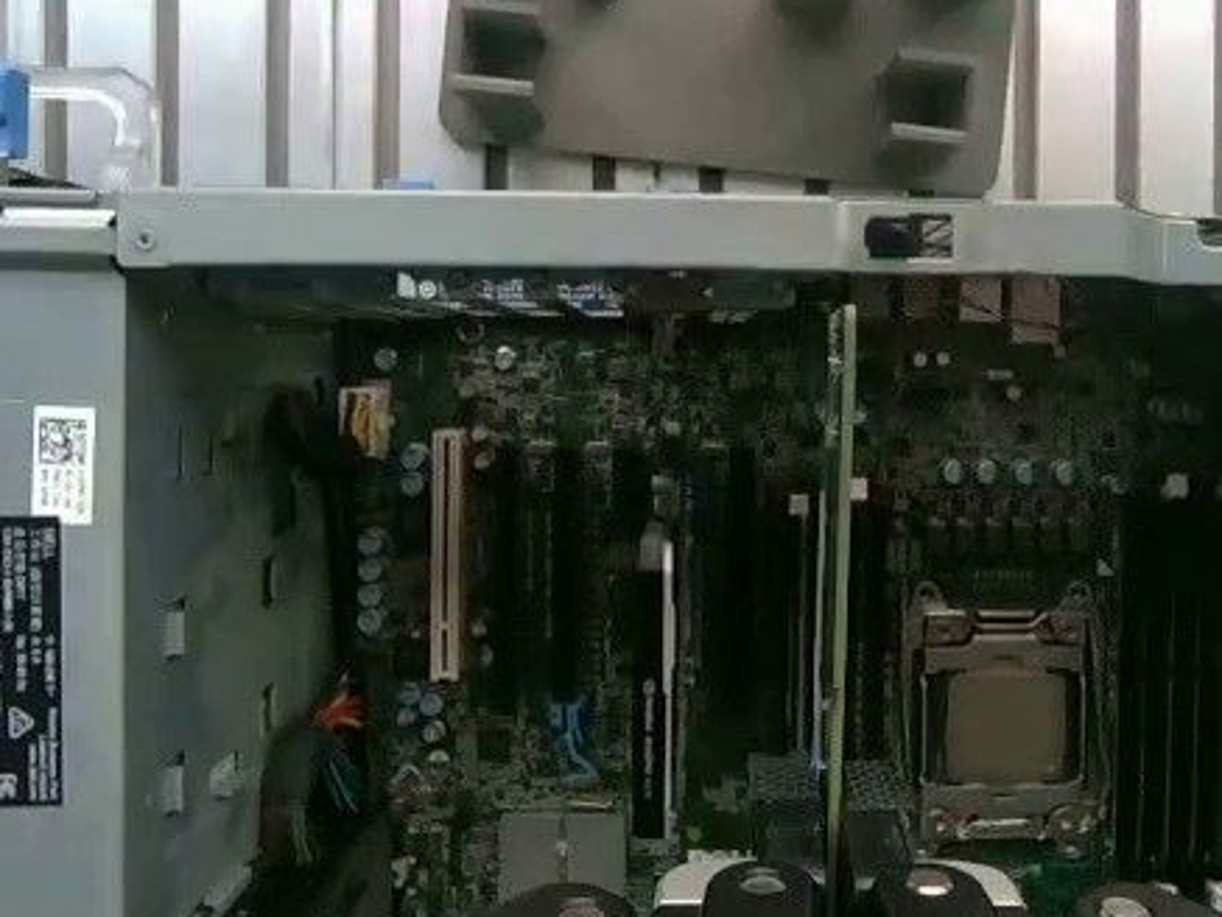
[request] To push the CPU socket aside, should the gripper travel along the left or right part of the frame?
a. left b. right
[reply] b
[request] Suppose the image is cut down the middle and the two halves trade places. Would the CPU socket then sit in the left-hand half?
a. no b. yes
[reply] b
